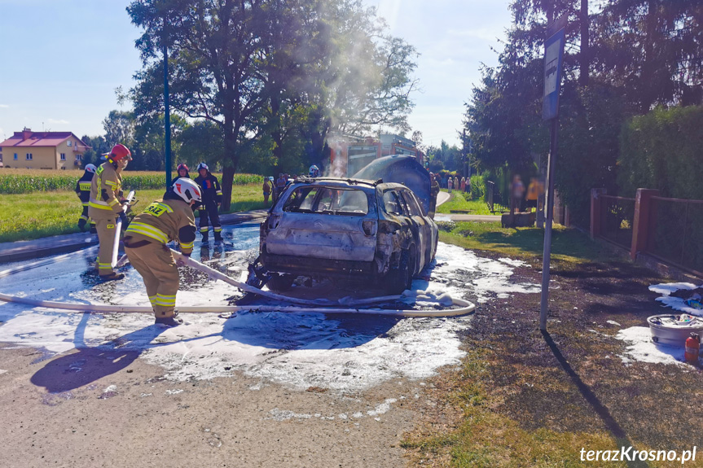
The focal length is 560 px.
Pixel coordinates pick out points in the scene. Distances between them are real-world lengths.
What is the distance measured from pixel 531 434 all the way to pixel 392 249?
3.86 m

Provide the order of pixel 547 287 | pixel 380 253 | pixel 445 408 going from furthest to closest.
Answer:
pixel 380 253
pixel 547 287
pixel 445 408

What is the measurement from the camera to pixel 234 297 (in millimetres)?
7566

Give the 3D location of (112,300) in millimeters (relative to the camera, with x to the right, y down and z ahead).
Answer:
(-3131, 873, 7293)

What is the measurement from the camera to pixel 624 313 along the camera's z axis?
6836mm

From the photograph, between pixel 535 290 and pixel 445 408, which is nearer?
pixel 445 408

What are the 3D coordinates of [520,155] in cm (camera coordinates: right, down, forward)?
(665, -312, 2200)

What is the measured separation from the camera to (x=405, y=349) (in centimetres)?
539

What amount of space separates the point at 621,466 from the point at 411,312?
11.9 ft

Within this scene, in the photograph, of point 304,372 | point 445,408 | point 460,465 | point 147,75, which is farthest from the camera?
point 147,75

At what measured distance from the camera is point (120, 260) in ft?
27.5

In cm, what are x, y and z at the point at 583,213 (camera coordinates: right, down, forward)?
(714, -63, 1716)

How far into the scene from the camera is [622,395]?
4.18 metres

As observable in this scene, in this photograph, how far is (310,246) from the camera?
720 centimetres

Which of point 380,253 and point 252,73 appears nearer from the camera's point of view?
point 380,253

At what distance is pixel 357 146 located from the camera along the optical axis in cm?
3161

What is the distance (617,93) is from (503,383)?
50.7 feet

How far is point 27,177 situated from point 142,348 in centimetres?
4306

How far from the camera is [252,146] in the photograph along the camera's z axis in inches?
994

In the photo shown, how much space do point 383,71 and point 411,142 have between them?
43.9 feet

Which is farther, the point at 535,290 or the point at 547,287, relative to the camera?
the point at 535,290

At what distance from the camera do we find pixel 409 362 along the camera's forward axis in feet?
16.4

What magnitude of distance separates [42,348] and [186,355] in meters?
1.41
